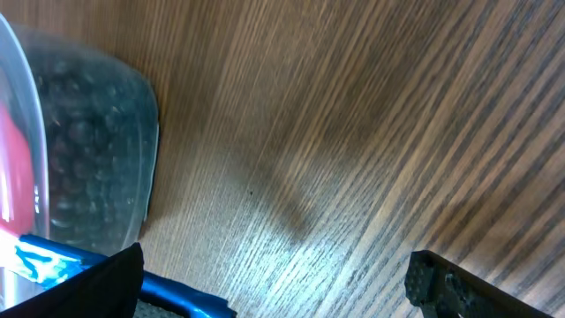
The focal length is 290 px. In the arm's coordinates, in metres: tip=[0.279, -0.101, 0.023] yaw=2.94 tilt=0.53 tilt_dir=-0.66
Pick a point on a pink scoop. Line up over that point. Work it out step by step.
Pink scoop: at (16, 172)
Going straight down, the gripper lands at: (318, 223)
Offset right in the picture ≈ -0.082 m
Offset up in the picture ≈ 0.029 m
Picture right, in the arm's axes = (cos(yaw), sin(yaw)) = (cos(2.94), sin(2.94)) = (-0.980, 0.200)
Picture up, in the arm's axes = (-sin(yaw), cos(yaw)) = (-0.200, -0.980)
Move = offset right * picture right + offset up * picture up = -0.082 * (-0.980, 0.200) + 0.029 * (-0.200, -0.980) = (0.075, -0.045) m
Goal = tip + move = (0.279, -0.101) + (0.075, -0.045) = (0.354, -0.146) m
Length of the move = sqrt(0.075^2 + (-0.045)^2) = 0.087 m
Already lined up (within 0.02 m)? 0.087 >= 0.02, so no
